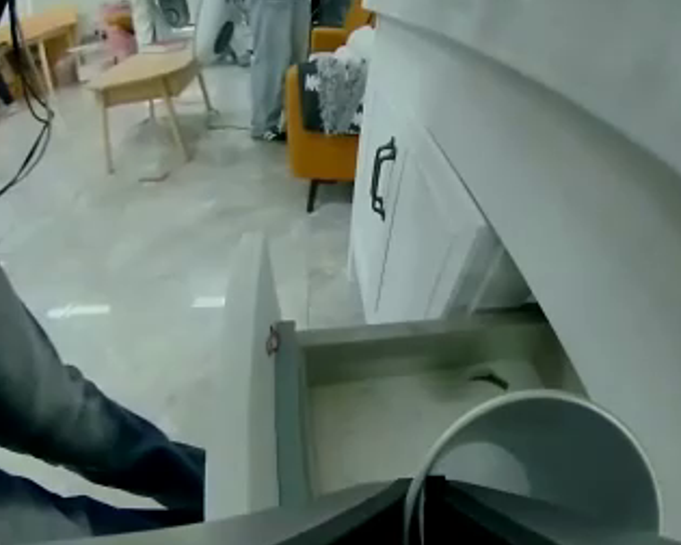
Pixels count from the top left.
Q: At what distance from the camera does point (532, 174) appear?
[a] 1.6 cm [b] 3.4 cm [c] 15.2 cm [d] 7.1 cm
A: c
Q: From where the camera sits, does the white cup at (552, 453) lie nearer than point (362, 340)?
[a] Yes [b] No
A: a
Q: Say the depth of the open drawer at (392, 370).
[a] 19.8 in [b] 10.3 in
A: b
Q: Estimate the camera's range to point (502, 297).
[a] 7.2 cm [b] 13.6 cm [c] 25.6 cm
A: c
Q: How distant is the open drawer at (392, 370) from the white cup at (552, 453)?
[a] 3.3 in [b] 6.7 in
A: b
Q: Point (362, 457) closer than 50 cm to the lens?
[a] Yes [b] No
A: a
